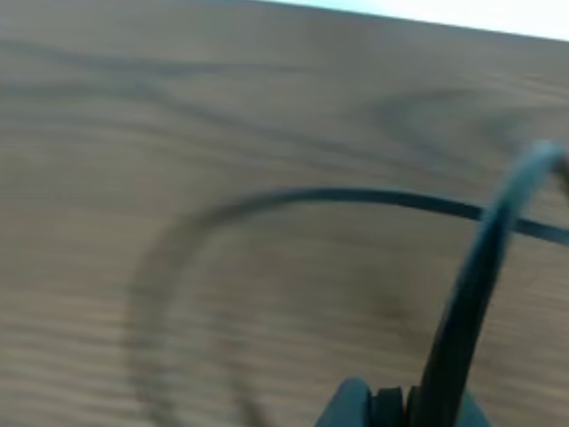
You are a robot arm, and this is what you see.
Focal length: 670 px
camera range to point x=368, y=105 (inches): 20.1
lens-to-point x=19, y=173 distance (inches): 20.0
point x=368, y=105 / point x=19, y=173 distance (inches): 10.0
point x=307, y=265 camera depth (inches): 18.0
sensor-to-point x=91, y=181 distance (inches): 19.7
